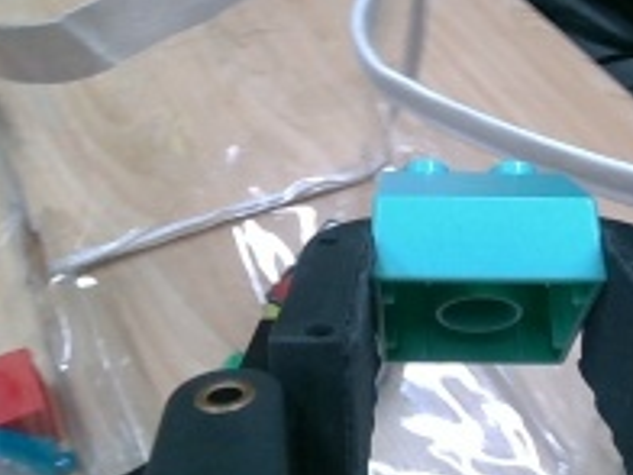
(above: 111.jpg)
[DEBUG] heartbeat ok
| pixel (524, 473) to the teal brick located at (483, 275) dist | 0.260 m. |
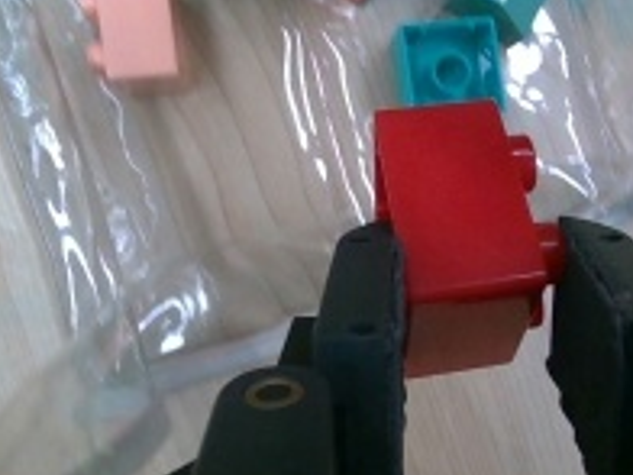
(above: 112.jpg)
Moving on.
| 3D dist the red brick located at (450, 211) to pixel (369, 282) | 0.019 m. |
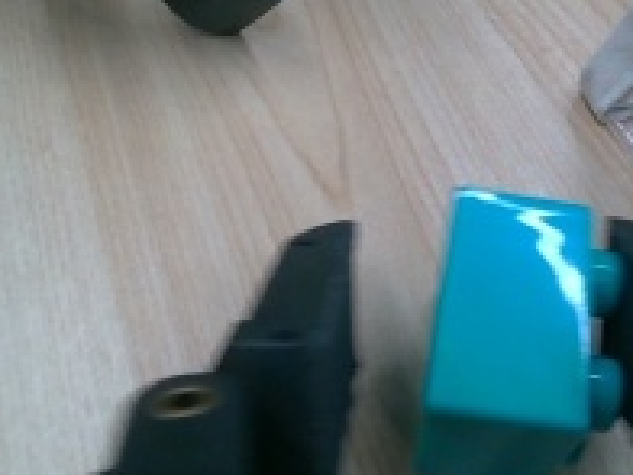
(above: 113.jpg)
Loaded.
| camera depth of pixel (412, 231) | 0.128 m. |
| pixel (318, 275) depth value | 0.084 m. |
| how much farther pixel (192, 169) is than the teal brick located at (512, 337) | 0.066 m. |
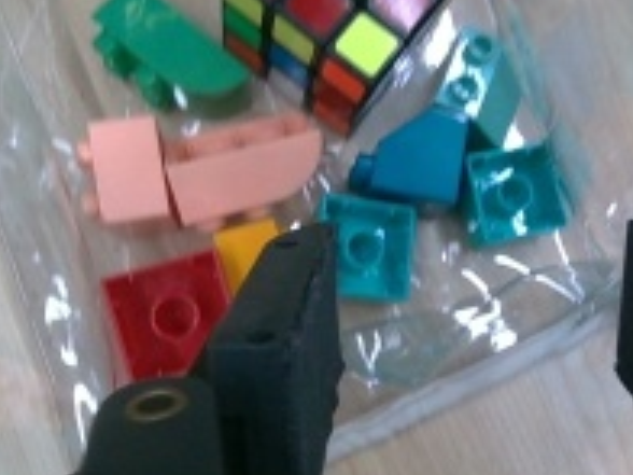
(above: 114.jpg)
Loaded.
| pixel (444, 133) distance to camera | 0.230 m. |
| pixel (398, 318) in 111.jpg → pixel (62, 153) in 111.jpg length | 0.379 m. |
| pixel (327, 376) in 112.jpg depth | 0.070 m. |
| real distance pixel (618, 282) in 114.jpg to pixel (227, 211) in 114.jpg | 0.151 m. |
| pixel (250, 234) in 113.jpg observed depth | 0.130 m. |
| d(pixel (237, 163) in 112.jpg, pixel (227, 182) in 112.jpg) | 0.007 m. |
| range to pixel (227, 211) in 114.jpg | 0.221 m. |
